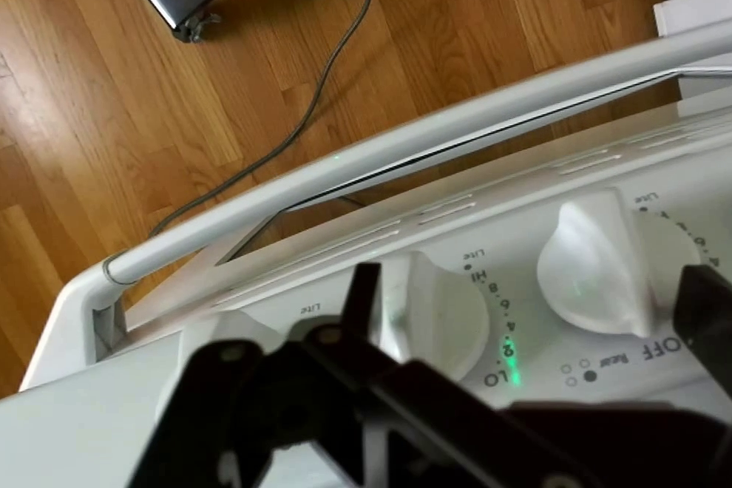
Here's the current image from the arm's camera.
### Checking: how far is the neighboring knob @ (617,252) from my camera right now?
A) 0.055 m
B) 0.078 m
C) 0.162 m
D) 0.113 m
C)

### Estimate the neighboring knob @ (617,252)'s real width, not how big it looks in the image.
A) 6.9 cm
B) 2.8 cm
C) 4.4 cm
C)

